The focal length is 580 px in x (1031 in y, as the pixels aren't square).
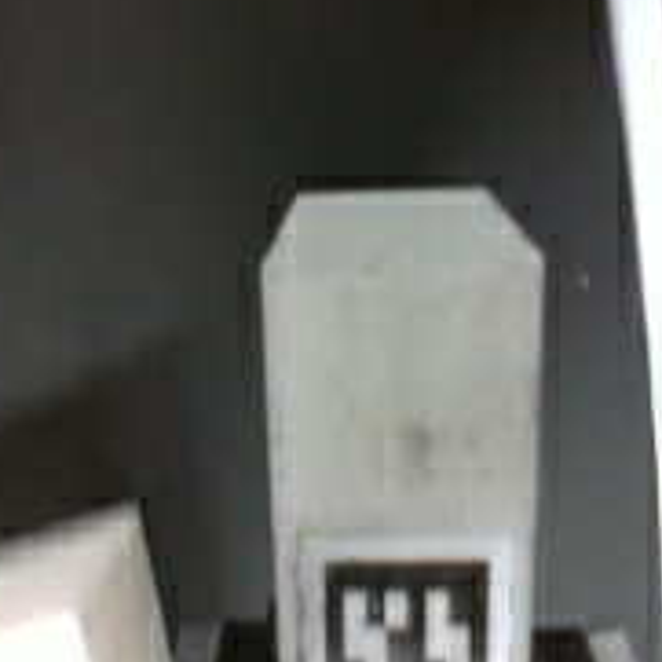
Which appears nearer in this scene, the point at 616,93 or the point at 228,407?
the point at 616,93

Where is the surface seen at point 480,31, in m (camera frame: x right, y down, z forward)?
(0.033, -0.037, 0.125)

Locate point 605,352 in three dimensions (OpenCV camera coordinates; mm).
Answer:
(64, 3, 132)

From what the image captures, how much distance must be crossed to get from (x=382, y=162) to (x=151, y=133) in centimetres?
5.3

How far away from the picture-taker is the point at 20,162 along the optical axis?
14.0 centimetres

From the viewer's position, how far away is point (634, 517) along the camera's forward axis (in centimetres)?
13.8

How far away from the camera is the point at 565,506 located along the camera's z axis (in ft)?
0.456

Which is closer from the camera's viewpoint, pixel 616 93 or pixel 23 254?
pixel 616 93

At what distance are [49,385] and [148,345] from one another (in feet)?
0.086

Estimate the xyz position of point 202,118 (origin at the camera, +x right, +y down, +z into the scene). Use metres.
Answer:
(-0.029, -0.027, 0.134)

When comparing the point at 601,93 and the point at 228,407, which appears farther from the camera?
the point at 228,407

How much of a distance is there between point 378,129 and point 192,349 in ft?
0.178

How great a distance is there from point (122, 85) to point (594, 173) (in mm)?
107

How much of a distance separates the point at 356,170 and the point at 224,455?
0.052 meters

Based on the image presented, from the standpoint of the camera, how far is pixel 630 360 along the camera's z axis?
0.132 meters

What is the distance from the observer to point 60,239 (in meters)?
0.142

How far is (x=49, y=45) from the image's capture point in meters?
0.135

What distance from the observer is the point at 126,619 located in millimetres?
141

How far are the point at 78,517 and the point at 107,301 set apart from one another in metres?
0.035

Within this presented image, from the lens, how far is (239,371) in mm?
142

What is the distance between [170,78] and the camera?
0.133m
